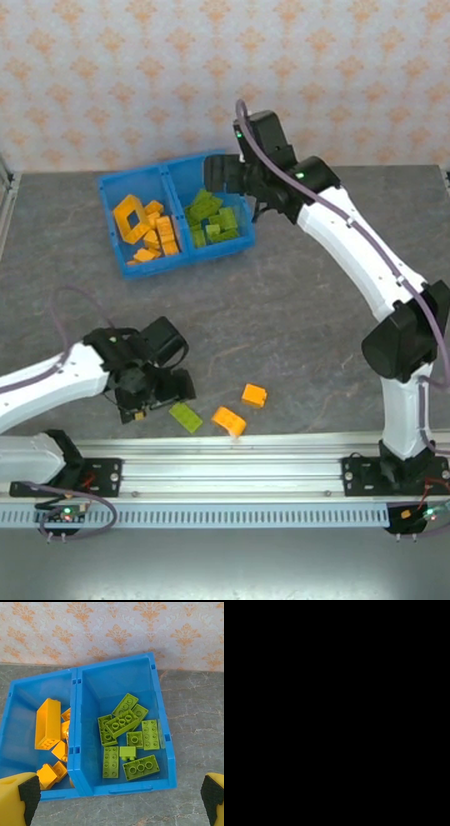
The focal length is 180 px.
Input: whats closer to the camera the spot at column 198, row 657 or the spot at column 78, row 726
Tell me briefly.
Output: Pretty sure it's the spot at column 78, row 726.
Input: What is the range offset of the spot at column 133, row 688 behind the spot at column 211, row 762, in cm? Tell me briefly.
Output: Estimated 8.5 cm.
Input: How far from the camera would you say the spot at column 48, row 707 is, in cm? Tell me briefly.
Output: 40.4 cm or so.
